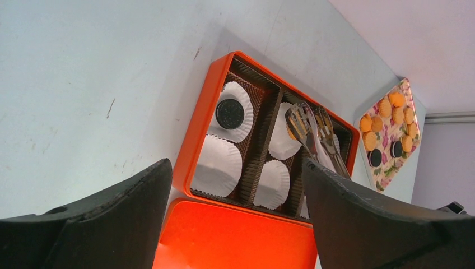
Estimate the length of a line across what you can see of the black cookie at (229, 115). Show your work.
Real size ≈ 4.4 cm
Opposite edges: (229, 99), (229, 129)
Size in pixels = 129 - 99 = 30 px
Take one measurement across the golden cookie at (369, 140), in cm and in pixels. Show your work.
Real size ≈ 4.9 cm
Opposite edges: (368, 131), (372, 150)
Size in pixels = √((372 - 368)² + (150 - 131)²) = 19 px
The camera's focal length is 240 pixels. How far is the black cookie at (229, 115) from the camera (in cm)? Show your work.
Distance = focal length · real size / size in pixels = 240 · 4.4 / 30 = 35.2 cm
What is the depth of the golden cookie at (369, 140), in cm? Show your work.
Distance = focal length · real size / size in pixels = 240 · 4.9 / 19 = 61.9 cm
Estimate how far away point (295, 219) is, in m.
0.386
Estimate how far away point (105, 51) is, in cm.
28.2
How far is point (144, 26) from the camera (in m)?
0.306
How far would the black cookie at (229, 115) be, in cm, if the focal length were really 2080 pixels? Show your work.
Distance = focal length · real size / size in pixels = 2080 · 4.4 / 30 = 305.1 cm
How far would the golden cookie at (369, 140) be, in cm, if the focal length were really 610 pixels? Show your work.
Distance = focal length · real size / size in pixels = 610 · 4.9 / 19 = 157.3 cm
